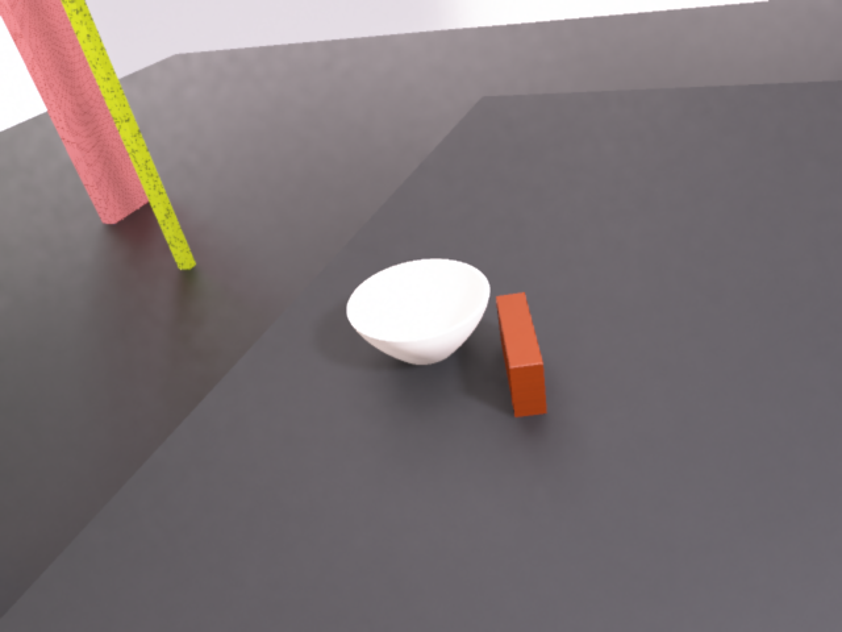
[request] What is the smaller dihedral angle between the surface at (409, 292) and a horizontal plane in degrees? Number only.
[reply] 57
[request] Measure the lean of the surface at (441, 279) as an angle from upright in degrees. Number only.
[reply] 28
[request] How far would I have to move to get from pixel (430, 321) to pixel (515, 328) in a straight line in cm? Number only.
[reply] 11.7
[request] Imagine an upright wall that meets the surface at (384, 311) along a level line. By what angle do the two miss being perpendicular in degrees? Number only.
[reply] 55
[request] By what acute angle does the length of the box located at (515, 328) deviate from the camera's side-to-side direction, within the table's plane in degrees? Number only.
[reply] 89
